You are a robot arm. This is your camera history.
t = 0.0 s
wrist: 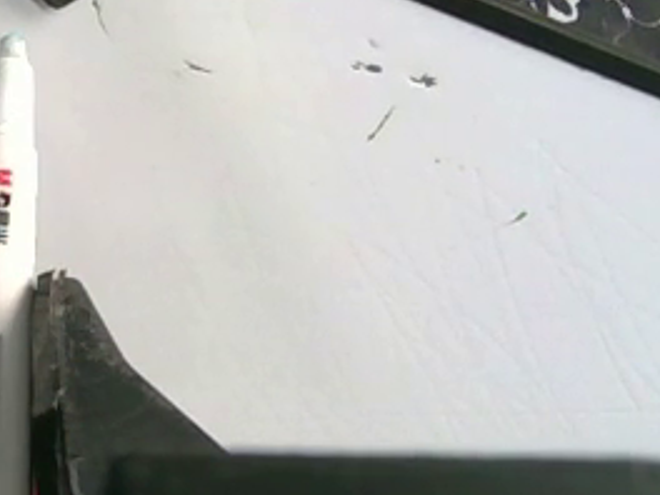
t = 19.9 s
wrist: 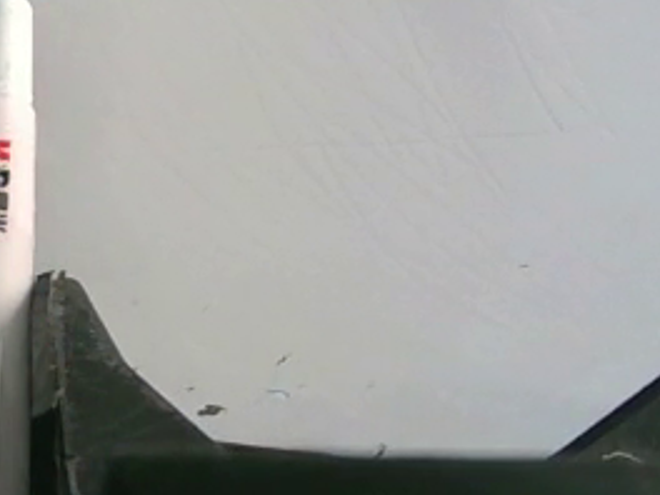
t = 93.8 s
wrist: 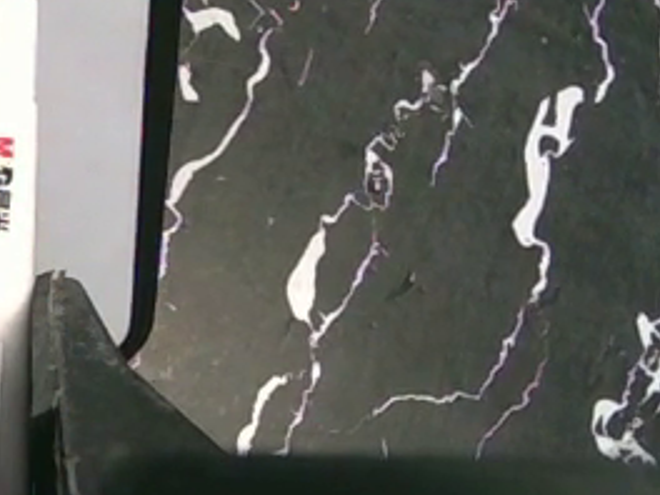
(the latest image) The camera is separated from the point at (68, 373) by 4.1 in.
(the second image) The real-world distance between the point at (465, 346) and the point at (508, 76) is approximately 3.6 in.
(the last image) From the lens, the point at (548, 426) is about 13.3 in away.
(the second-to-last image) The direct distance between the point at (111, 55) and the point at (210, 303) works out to 3.2 in.
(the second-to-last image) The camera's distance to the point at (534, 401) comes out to 12.3 in.
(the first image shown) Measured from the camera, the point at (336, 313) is 9.9 in away.
